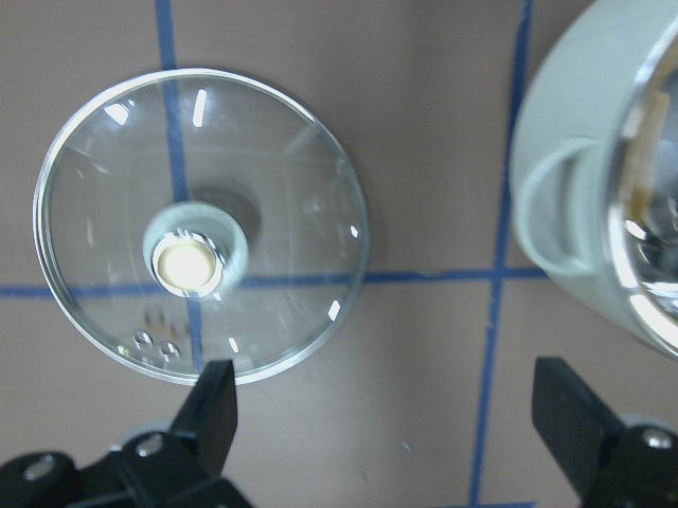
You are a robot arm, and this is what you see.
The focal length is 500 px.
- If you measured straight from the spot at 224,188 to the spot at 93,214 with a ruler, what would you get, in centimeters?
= 9.6
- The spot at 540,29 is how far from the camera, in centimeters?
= 34.0
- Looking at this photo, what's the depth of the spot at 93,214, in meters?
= 0.359
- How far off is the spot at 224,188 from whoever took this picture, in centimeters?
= 36.0
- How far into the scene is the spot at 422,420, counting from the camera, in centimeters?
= 42.9
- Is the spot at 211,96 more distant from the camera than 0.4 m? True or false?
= false
